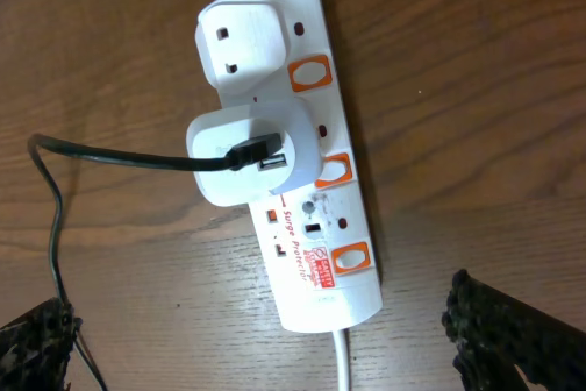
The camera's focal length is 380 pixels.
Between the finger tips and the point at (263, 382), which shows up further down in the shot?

the point at (263, 382)

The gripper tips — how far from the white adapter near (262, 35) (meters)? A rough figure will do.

0.15

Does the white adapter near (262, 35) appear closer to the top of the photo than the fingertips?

yes

